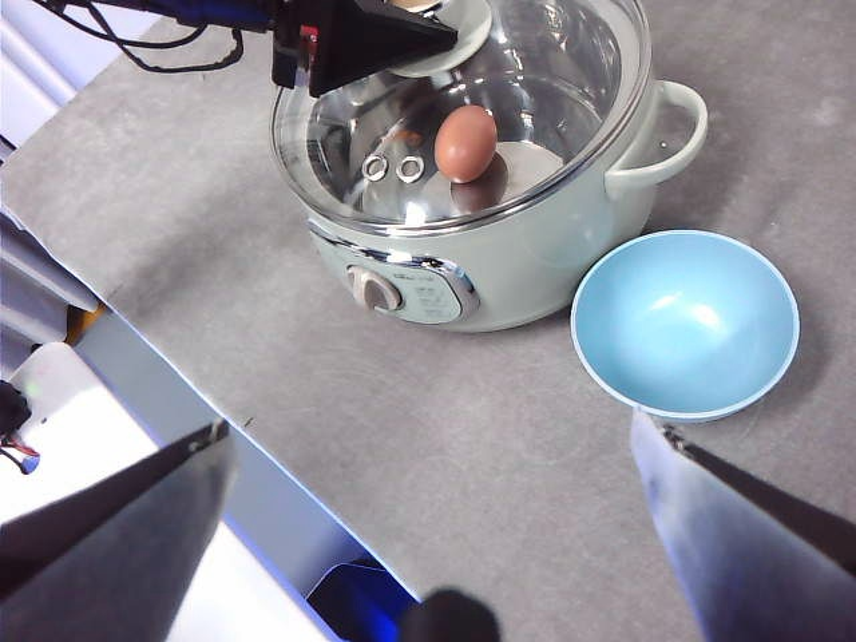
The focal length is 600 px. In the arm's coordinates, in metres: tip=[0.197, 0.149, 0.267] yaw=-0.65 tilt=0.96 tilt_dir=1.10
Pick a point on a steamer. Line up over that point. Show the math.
Steamer: at (535, 254)
Spot straight below the gripper: (542, 600)
Error right in the picture ≈ 0.018 m
Error up in the picture ≈ 0.166 m
Picture right, in the arm's axes = (cos(yaw), sin(yaw)) = (cos(-0.65), sin(-0.65)) = (0.796, -0.605)
Picture up, in the arm's axes = (-sin(yaw), cos(yaw)) = (0.605, 0.796)
Move = error right * picture right + error up * picture up = 0.018 * (0.796, -0.605) + 0.166 * (0.605, 0.796) = (0.115, 0.121) m
Target = tip + move = (0.197, 0.149) + (0.115, 0.121) = (0.312, 0.270) m
Length of the move = sqrt(0.115^2 + 0.121^2) = 0.167 m
Lined up before the move (within 0.02 m)? 0.167 >= 0.02, so no
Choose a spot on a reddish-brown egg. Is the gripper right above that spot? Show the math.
Reddish-brown egg: at (464, 143)
Spot straight below the gripper: (542, 600)
Error right in the picture ≈ -0.022 m
Error up in the picture ≈ 0.273 m
Picture right, in the arm's axes = (cos(yaw), sin(yaw)) = (cos(-0.65), sin(-0.65)) = (0.796, -0.605)
Picture up, in the arm's axes = (-sin(yaw), cos(yaw)) = (0.605, 0.796)
Move = error right * picture right + error up * picture up = -0.022 * (0.796, -0.605) + 0.273 * (0.605, 0.796) = (0.148, 0.231) m
Target = tip + move = (0.197, 0.149) + (0.148, 0.231) = (0.345, 0.380) m
Length of the move = sqrt(0.148^2 + 0.231^2) = 0.274 m
Lined up (within 0.02 m)? 0.274 >= 0.02, so no
